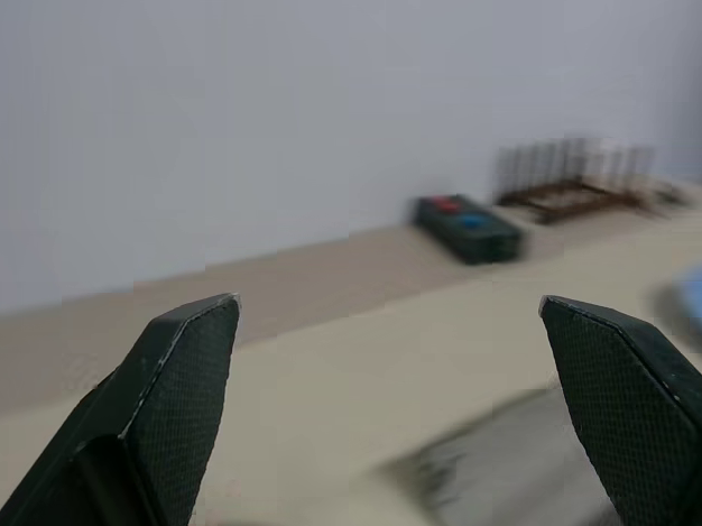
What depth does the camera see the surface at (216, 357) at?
3.5 in.
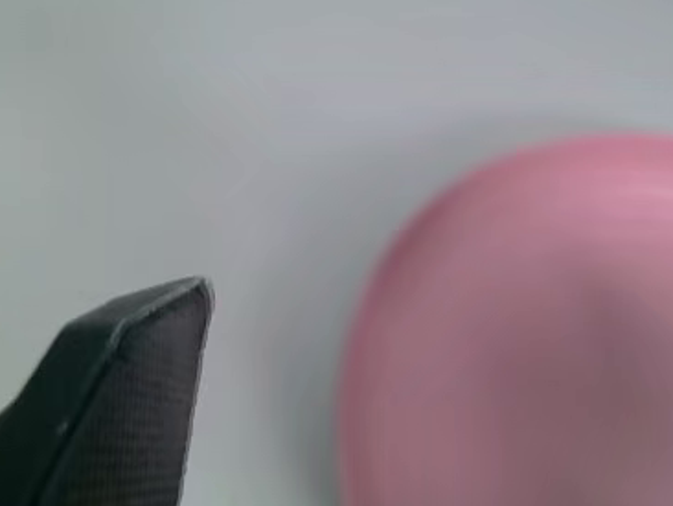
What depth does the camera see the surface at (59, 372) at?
2.7 in.
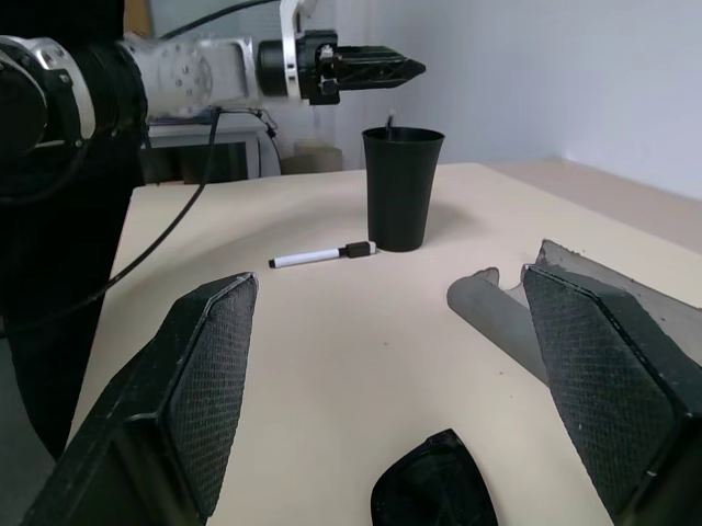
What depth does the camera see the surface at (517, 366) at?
12.0 in.
